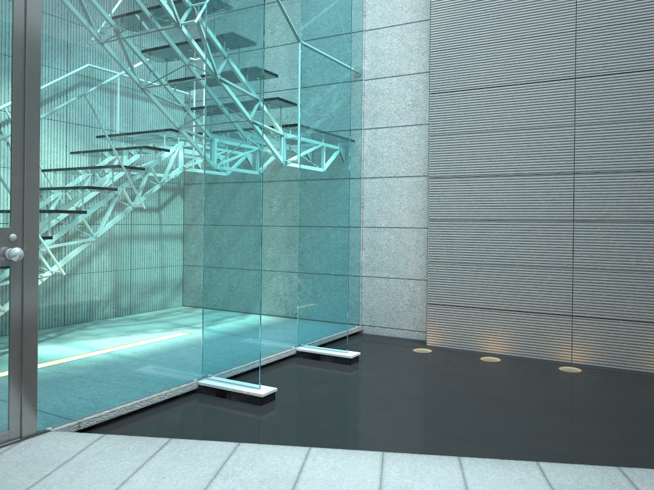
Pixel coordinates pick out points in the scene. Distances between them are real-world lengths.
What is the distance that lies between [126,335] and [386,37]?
314 cm

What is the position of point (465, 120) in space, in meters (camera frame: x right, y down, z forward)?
(0.99, -0.75, 4.05)

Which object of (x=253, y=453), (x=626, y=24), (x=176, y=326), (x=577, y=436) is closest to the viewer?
(x=253, y=453)

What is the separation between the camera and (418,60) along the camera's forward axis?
14.5ft

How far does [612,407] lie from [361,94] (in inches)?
115

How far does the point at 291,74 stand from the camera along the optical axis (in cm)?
373

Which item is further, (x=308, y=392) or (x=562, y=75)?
(x=562, y=75)

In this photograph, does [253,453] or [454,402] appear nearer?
[253,453]

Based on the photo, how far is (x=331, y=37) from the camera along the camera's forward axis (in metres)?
3.71

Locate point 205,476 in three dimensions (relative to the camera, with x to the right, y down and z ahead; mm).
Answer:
(-395, 822, 1848)

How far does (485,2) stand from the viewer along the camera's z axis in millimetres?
3988

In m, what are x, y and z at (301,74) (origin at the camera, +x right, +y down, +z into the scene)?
(-0.17, -1.02, 3.83)

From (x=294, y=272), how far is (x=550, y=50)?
2260 mm

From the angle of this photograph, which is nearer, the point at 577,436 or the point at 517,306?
the point at 577,436

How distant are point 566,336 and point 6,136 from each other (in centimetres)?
336

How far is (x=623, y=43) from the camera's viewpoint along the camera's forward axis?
3556 millimetres

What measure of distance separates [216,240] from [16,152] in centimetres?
109

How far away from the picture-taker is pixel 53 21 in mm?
2248

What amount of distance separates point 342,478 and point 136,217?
149 cm

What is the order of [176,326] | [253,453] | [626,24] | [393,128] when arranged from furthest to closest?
1. [393,128]
2. [626,24]
3. [176,326]
4. [253,453]

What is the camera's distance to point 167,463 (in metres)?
1.95

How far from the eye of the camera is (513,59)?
3.88 m

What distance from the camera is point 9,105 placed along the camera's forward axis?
82.7 inches
